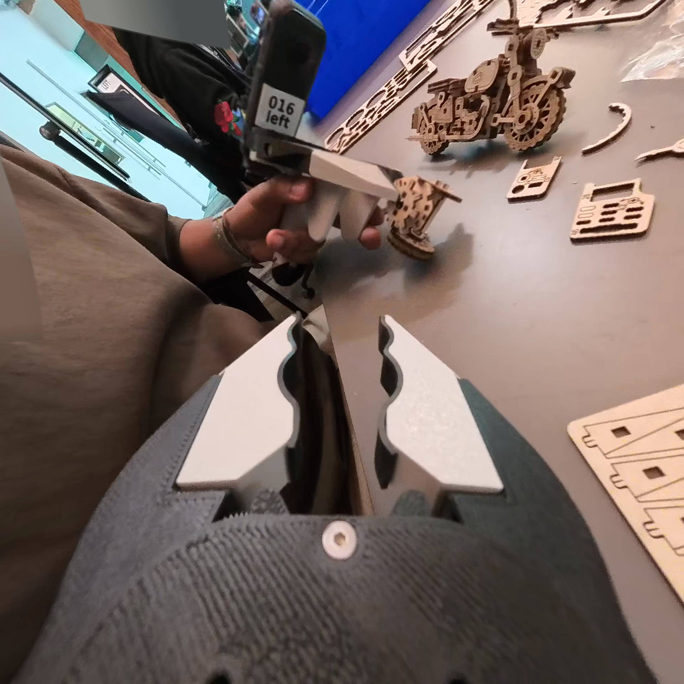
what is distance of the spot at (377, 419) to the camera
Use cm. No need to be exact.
Looks like 18cm.
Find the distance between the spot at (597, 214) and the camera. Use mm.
Close to 147mm.
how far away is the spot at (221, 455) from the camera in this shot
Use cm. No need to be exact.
The spot at (221, 455) sits about 7cm away.
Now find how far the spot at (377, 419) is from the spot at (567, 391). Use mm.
~95mm
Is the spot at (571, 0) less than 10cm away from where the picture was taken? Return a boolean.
false
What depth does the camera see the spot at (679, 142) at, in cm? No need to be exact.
That's 14cm.
